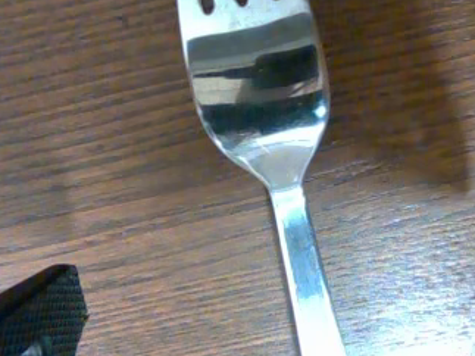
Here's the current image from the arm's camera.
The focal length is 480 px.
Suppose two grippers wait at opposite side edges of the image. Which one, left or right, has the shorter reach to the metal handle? Right
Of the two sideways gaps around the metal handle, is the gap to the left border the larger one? Yes
